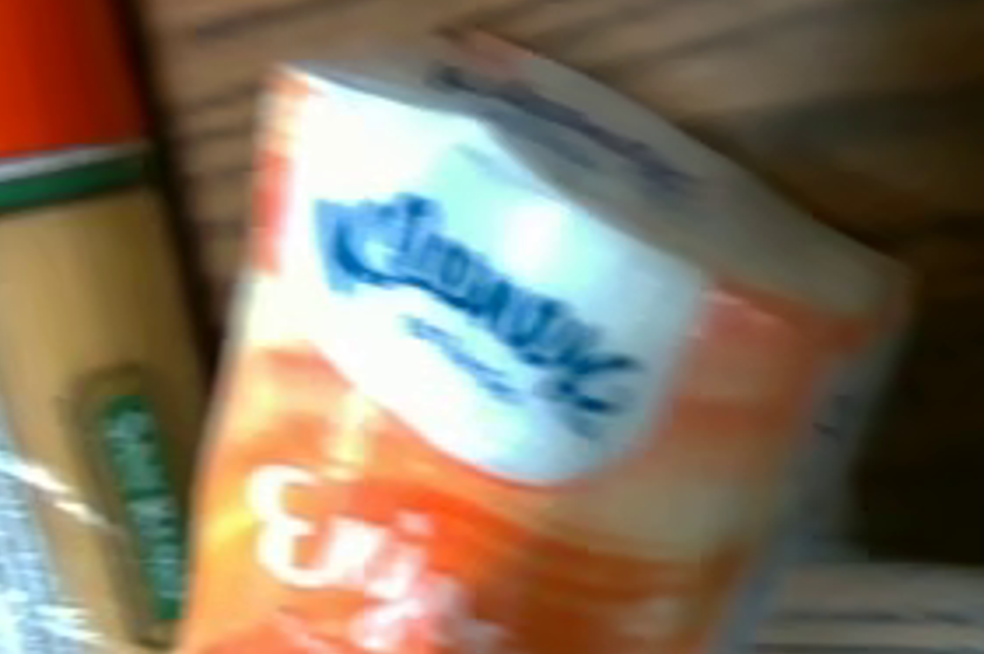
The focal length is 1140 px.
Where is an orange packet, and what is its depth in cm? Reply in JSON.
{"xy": [562, 337], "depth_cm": 8.8}
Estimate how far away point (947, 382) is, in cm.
10.3
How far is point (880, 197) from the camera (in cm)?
10.0
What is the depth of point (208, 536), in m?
0.116
